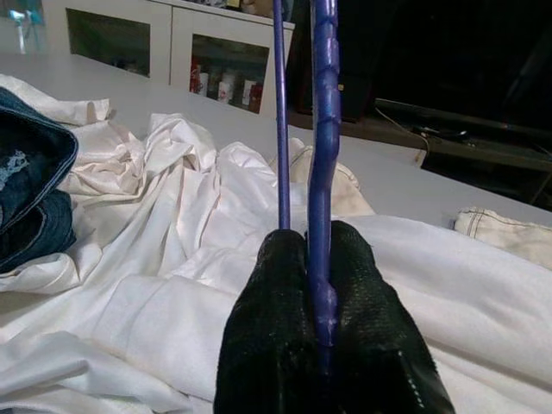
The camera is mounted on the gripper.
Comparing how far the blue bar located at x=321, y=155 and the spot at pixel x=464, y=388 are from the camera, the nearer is the blue bar located at x=321, y=155.
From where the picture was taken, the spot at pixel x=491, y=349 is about 14.7 centimetres away.
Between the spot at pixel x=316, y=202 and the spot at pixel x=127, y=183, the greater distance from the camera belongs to the spot at pixel x=127, y=183.
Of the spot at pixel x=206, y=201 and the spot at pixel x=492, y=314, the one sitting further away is the spot at pixel x=206, y=201.
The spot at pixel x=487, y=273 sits 16.8 centimetres from the camera.
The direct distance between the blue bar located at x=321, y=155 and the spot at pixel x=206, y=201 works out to 27.8 centimetres.
